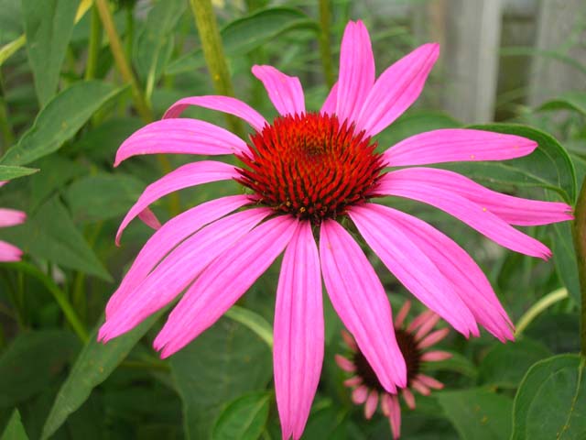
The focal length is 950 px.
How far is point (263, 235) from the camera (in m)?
0.221
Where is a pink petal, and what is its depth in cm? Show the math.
Position in the image: (493, 199)
Edges: (396, 171), (570, 219)
Apparent size = √((570 - 396)² + (219 - 171)²) = 180 px
True size ≈ 4.1 cm
Depth = focal length · true size / apparent size = 950 · 4.1 / 180 = 21.6 cm
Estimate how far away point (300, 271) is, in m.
0.212
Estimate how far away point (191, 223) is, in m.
0.221
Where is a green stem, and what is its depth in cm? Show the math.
Position in the image: (56, 295)
Edges: (22, 261), (88, 338)
Apparent size = √((88 - 22)² + (338 - 261)²) = 101 px
True size ≈ 3.2 cm
Depth = focal length · true size / apparent size = 950 · 3.2 / 101 = 30.1 cm
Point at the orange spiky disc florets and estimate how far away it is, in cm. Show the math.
Position in the image: (311, 166)
Edges: (240, 159), (381, 168)
Apparent size = √((381 - 240)² + (168 - 159)²) = 141 px
True size ≈ 3.5 cm
Depth = focal length · true size / apparent size = 950 · 3.5 / 141 = 23.6 cm
